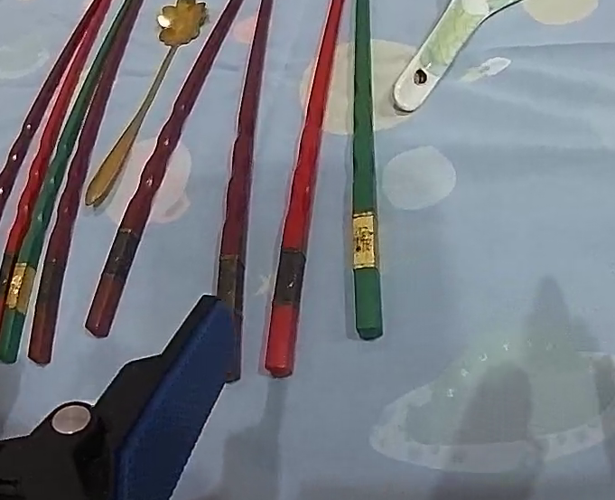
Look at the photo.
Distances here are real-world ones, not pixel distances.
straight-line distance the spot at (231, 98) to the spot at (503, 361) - 6 inches
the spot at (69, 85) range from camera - 10 inches
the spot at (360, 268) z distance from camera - 7 inches
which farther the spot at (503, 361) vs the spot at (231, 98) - the spot at (231, 98)
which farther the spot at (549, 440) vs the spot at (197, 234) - the spot at (197, 234)
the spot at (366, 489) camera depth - 6 inches
